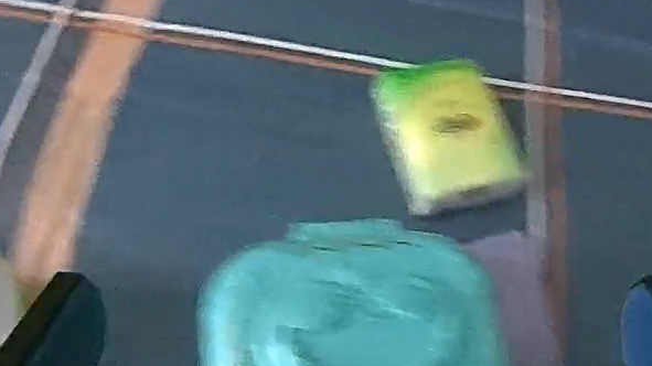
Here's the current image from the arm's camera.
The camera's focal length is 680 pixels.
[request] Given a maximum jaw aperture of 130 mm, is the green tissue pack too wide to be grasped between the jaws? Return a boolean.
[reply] False
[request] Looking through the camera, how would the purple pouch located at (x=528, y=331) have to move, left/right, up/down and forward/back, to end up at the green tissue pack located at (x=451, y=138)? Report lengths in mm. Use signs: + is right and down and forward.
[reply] [-30, -78, 25]
